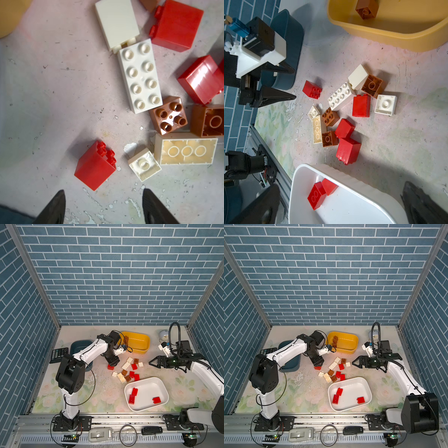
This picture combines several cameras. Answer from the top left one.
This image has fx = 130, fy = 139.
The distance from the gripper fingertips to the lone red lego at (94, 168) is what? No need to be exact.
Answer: The distance separating the lone red lego at (94, 168) from the fingertips is 0.05 m.
